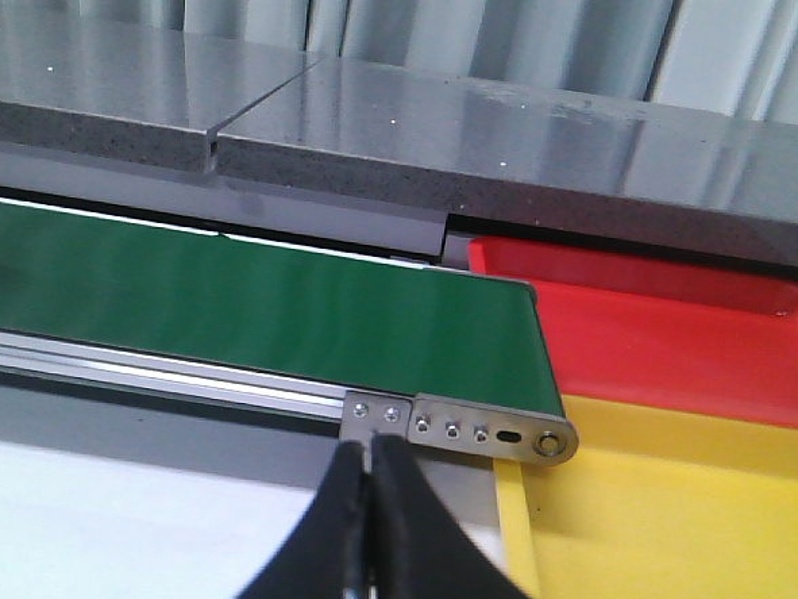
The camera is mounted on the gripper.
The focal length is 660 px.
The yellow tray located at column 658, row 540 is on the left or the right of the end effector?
Right
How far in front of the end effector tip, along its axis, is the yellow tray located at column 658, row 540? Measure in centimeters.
19 cm
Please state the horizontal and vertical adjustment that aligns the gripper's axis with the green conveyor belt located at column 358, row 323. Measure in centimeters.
Left by 1 cm; down by 7 cm
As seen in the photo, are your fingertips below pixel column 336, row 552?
No
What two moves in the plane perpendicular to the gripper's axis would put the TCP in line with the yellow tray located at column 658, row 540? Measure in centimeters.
Right by 15 cm; down by 16 cm
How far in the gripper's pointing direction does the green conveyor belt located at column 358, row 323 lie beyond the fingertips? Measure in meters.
0.25 m
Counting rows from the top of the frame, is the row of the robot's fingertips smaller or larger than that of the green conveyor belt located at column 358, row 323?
Larger
